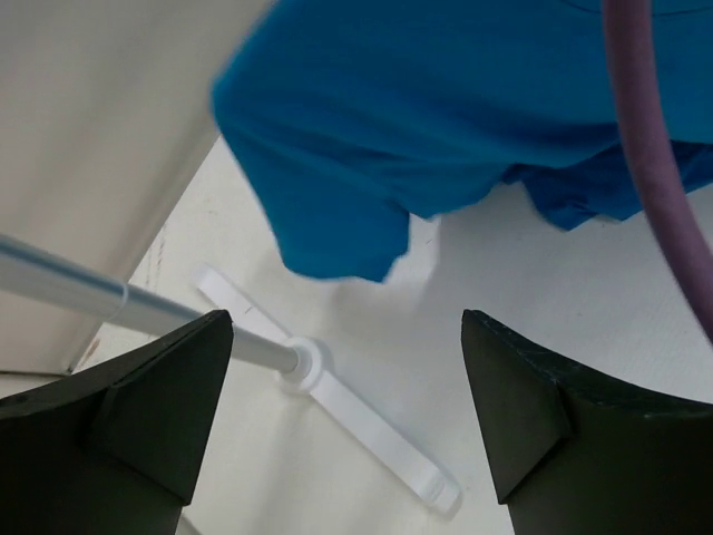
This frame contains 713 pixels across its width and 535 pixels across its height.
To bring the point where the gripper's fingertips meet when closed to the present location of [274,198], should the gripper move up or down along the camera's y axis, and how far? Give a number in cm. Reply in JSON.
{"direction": "up", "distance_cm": 6.3}

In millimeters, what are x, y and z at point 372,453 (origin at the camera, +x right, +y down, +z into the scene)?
(12, 161, 389)

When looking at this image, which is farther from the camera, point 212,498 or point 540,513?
point 212,498

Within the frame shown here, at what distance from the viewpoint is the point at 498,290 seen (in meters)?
0.407

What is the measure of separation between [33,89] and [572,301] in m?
0.558

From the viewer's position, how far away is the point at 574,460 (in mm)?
71

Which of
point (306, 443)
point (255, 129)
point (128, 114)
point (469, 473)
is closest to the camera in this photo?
point (255, 129)

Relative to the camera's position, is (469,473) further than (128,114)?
No

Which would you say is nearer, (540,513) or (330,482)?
(540,513)

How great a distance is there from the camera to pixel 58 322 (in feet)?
1.849

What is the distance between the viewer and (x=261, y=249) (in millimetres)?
520

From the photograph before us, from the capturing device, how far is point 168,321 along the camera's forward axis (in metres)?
0.257

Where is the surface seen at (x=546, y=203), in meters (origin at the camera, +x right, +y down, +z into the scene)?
(0.169, -0.064, 0.393)

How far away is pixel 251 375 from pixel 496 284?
0.902ft

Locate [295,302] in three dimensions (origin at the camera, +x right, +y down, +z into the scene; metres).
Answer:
(-0.071, 0.032, 0.482)

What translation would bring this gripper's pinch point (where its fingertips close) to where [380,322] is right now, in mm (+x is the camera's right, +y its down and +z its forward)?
(27, 33, 291)

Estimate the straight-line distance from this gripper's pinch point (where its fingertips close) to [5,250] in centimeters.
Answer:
14.1

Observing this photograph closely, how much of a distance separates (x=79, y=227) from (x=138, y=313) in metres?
0.377

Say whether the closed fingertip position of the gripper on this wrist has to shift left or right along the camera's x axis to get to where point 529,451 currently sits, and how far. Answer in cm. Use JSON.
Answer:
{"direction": "right", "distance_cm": 4.1}

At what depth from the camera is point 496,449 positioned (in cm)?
11.2

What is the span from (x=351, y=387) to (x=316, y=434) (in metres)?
0.058

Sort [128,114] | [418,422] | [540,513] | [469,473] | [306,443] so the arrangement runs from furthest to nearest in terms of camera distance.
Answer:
[128,114] > [306,443] > [418,422] > [469,473] > [540,513]

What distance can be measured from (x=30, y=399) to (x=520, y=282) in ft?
1.267

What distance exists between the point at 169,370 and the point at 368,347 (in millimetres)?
342

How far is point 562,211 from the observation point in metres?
0.387

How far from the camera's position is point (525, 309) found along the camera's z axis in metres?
0.394

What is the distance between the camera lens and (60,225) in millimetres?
512
